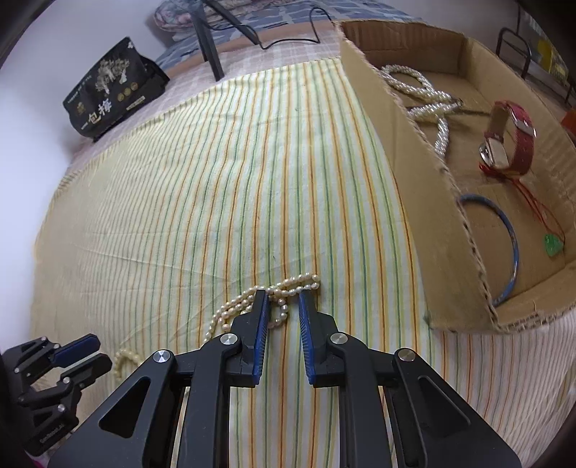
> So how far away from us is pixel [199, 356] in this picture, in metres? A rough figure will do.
0.07 metres
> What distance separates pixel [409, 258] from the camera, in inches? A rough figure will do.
4 inches
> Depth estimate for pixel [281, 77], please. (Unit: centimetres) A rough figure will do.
20 centimetres
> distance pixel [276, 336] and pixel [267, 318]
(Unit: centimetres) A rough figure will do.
2 centimetres
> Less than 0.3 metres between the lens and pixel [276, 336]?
yes
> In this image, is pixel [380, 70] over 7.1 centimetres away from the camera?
yes
